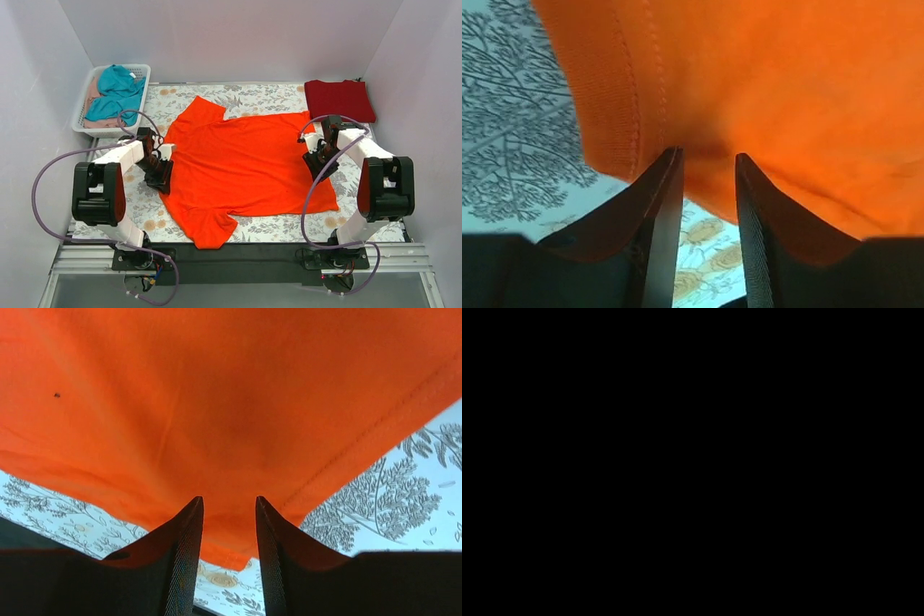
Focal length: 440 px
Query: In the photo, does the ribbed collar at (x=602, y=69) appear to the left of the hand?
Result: yes
